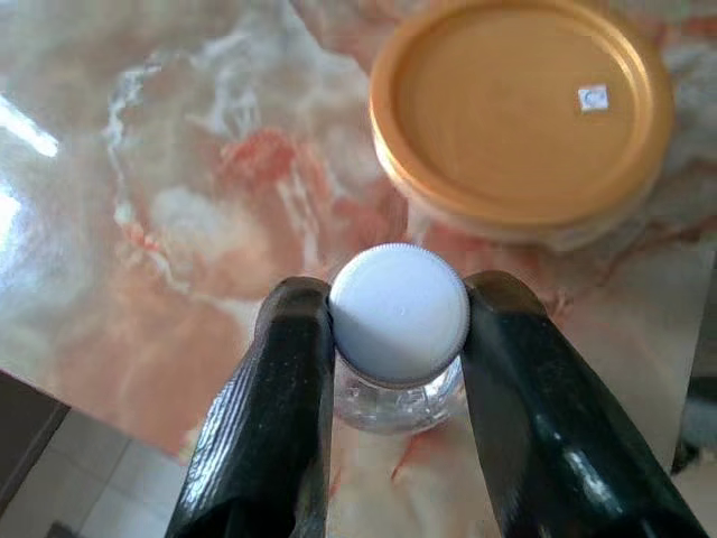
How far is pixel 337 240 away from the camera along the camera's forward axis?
23.9cm

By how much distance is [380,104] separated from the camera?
0.644ft

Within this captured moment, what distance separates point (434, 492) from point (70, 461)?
38.35 inches

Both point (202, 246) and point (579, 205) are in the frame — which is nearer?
point (579, 205)

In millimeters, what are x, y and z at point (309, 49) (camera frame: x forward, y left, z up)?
(279, 32, 135)

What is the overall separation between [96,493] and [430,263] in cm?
104.2

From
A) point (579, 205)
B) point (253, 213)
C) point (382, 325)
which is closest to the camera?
point (382, 325)

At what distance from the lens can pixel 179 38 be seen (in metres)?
0.292

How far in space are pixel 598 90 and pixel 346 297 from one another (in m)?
0.172

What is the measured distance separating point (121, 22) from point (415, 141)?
23.8cm

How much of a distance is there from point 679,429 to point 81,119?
1.183ft

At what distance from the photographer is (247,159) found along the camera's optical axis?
0.848 feet

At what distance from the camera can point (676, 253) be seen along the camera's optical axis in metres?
0.221

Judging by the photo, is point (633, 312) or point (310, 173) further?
point (310, 173)

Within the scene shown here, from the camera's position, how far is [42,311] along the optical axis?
240mm

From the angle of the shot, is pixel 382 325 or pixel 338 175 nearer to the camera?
pixel 382 325

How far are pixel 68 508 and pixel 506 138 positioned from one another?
3.476 ft

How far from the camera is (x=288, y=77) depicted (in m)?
0.274

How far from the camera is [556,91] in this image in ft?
0.658

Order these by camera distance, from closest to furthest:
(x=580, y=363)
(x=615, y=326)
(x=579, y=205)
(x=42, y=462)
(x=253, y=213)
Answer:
1. (x=580, y=363)
2. (x=579, y=205)
3. (x=615, y=326)
4. (x=253, y=213)
5. (x=42, y=462)

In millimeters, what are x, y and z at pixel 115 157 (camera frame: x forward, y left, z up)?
(267, 144, 66)

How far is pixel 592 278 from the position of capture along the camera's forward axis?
221mm

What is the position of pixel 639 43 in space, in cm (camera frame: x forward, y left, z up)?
(19.5, -12.0, 9.8)
